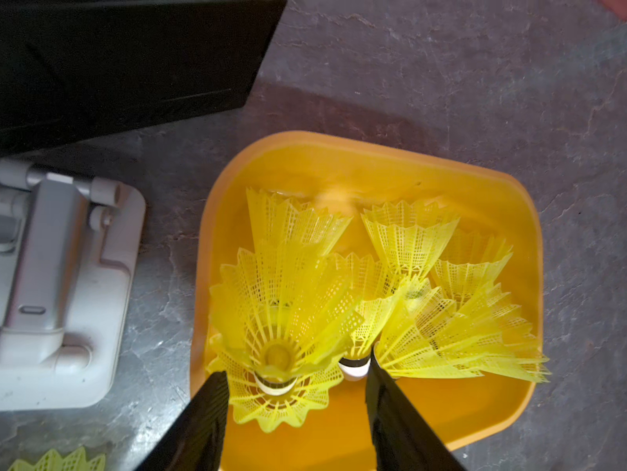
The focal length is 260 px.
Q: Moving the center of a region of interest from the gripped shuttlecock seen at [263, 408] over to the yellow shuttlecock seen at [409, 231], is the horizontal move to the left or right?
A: right
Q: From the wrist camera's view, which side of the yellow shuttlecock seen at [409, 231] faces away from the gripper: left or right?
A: right
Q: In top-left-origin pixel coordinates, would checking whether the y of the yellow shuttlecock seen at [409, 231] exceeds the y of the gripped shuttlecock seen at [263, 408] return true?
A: no
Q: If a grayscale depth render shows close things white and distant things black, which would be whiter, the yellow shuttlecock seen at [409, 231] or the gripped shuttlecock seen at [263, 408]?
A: the gripped shuttlecock
